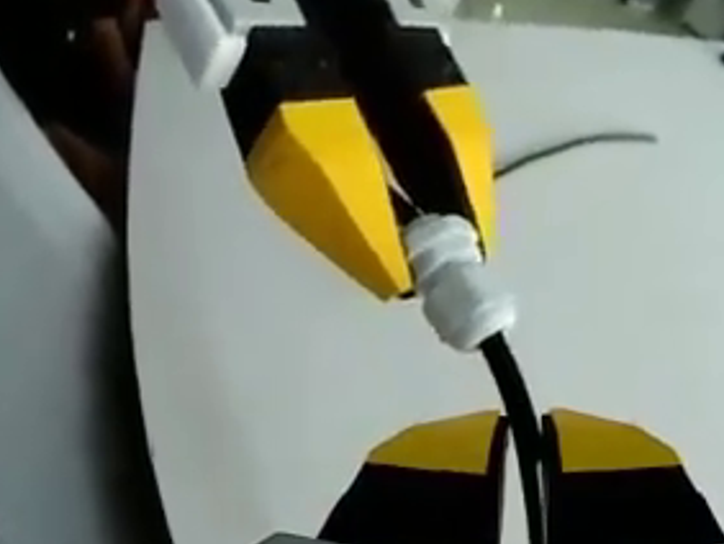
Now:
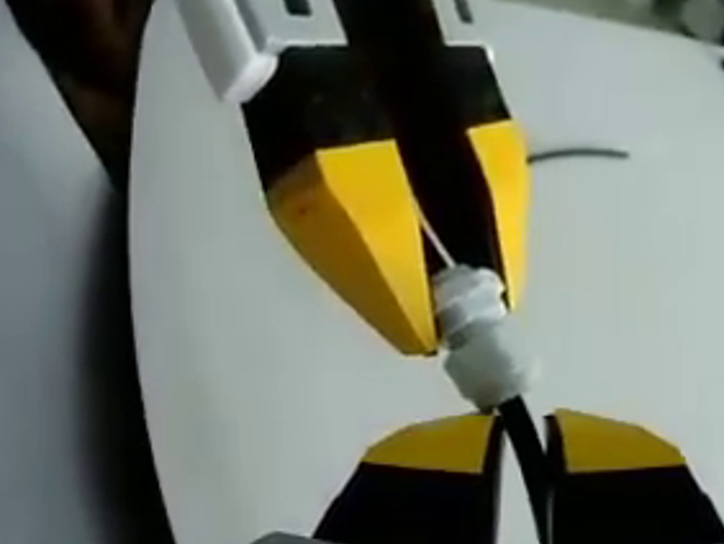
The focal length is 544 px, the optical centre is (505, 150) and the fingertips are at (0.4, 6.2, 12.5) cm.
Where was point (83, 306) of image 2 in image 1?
[89, 342]
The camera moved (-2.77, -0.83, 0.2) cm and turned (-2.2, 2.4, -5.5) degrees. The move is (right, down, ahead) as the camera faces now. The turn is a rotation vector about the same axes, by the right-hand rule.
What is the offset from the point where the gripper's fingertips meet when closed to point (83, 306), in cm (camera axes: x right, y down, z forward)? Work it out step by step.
In image 1: (89, 342)
Lens distortion: too large to triangulate
Depth by eye ≈ 23.1 cm
Right of the camera ≈ -24.1 cm
Down from the camera ≈ 8.9 cm
Offset = (right, down, depth) - fingertips = (-24.1, 8.9, 23.1) - (0.4, 6.2, 12.5) = (-24.5, 2.7, 10.6) cm
Is that point where the fingertips would close? no
